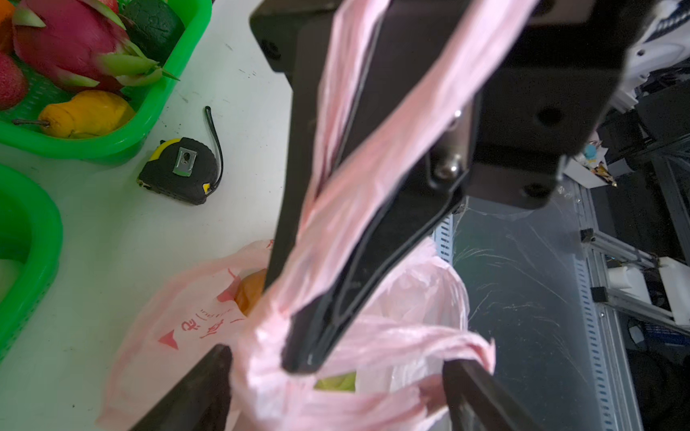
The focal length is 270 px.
Question: Which one is more distant from the lens: the point at (453, 205) or the point at (161, 218)?
Answer: the point at (161, 218)

Question: Which one is more distant from the lens: the point at (196, 138) or the point at (595, 247)?
Answer: the point at (595, 247)

Question: Which one is more distant from the lens: the point at (299, 176) or the point at (560, 330)?
Answer: the point at (560, 330)

Question: depth of the point at (504, 334)
Measure in m.
Answer: 0.464 meters

